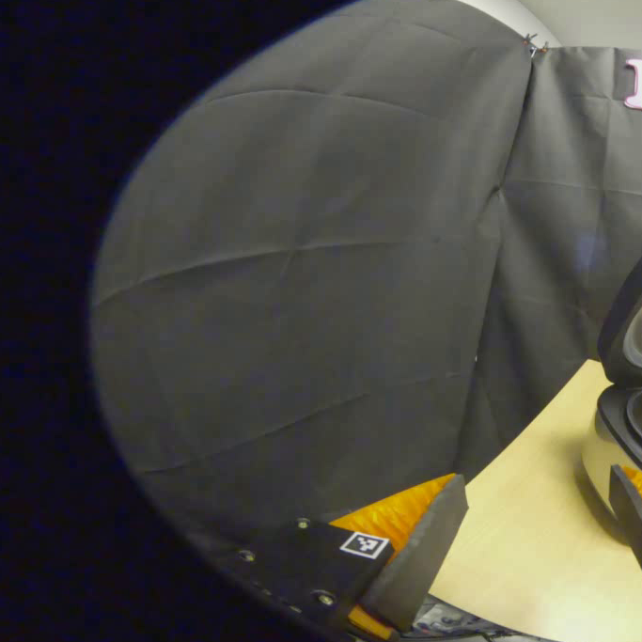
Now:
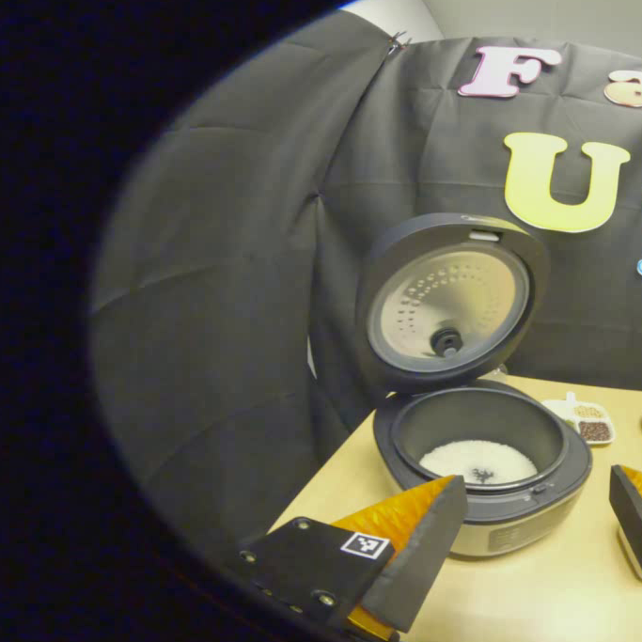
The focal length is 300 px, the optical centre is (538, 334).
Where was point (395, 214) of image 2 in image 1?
[582, 217]
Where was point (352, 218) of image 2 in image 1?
[537, 216]
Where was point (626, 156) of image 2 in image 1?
out of view
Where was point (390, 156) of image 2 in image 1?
[572, 161]
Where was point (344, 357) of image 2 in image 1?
[512, 347]
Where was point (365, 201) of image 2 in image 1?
[550, 202]
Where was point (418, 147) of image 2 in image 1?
[600, 155]
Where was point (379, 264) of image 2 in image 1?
out of view
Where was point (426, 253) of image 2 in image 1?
out of view
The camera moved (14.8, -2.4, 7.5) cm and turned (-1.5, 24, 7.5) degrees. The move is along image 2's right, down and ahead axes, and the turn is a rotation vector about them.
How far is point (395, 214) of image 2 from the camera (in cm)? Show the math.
Match in image 1: (582, 217)
Lens distortion: too large to triangulate
Estimated depth ≈ 76.4 cm
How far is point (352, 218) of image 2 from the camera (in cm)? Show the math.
Match in image 1: (537, 216)
Lens distortion: too large to triangulate
Estimated depth ≈ 74.1 cm
